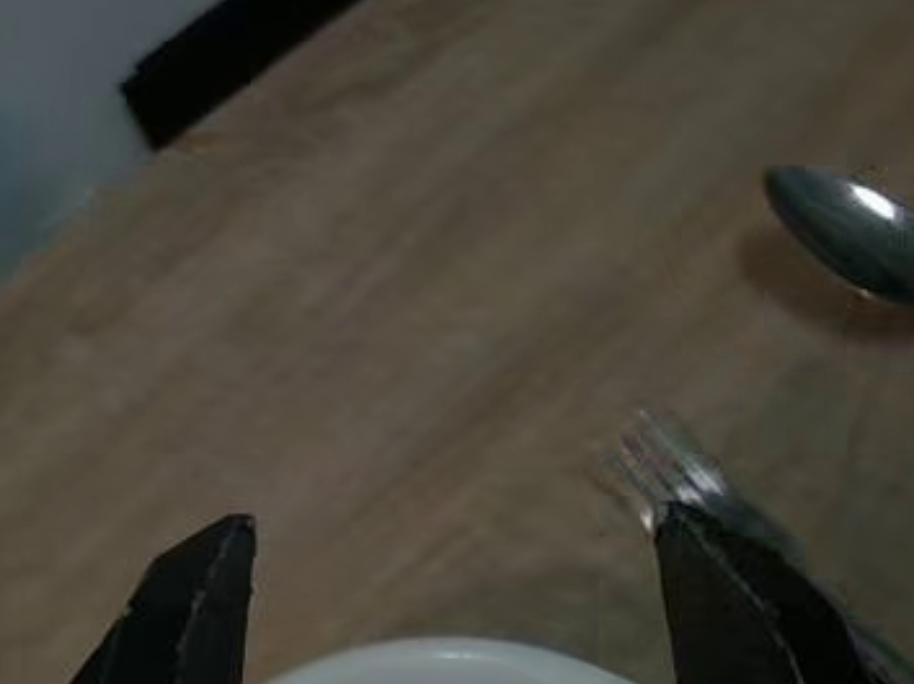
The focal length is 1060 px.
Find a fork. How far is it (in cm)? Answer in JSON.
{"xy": [664, 471], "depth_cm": 29.0}
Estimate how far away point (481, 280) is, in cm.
36.4
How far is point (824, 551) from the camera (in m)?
0.264
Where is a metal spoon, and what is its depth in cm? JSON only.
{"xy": [876, 243], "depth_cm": 29.6}
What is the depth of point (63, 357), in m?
0.403
